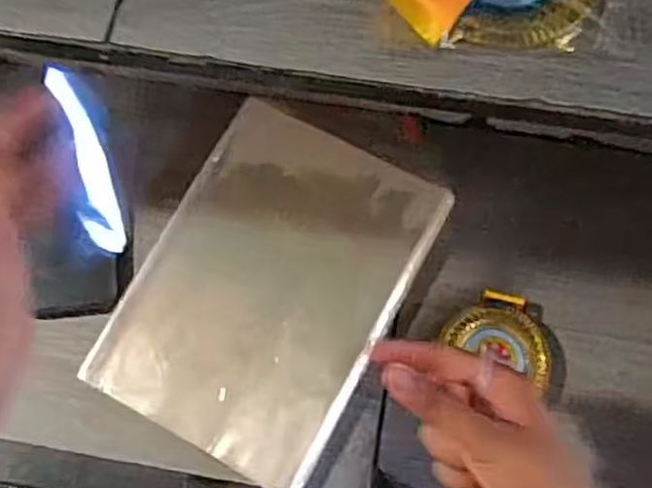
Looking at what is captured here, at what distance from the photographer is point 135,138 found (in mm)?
568

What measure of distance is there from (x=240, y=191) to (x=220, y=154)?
34mm

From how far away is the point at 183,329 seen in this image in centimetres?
54.2

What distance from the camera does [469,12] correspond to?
306 millimetres

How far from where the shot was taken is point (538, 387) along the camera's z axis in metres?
0.530

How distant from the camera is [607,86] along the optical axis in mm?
294

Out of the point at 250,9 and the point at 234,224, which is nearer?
the point at 250,9

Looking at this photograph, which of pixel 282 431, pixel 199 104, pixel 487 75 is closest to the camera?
pixel 487 75

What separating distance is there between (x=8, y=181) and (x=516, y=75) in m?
0.223

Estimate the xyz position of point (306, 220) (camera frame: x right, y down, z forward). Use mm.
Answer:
(-15, -18, 565)

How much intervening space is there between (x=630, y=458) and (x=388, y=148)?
294 millimetres

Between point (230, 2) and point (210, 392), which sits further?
point (210, 392)

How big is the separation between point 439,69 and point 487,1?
3.8 centimetres

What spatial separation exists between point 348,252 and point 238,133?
0.420 ft

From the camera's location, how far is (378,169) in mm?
567

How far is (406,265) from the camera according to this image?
0.551 metres

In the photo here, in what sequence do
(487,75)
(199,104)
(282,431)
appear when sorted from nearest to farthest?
(487,75) → (282,431) → (199,104)

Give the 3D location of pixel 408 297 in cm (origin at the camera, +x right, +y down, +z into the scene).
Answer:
(6.2, 4.1, 55.1)

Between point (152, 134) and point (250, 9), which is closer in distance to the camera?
point (250, 9)

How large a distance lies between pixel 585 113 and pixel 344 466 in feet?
1.072

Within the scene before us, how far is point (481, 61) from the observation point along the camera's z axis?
30.0cm

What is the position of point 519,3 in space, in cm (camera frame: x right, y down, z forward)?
(8.1, -10.1, 30.5)

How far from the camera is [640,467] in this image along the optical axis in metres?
0.534
